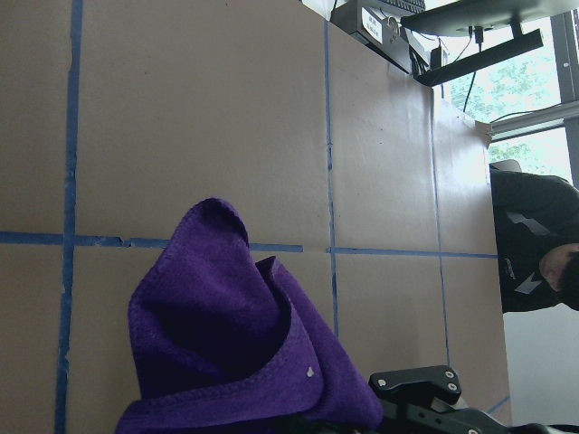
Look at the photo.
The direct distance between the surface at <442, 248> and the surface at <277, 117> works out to 0.567 m.
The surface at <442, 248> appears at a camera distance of 0.977 m.
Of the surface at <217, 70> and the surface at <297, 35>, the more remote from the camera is the surface at <297, 35>.
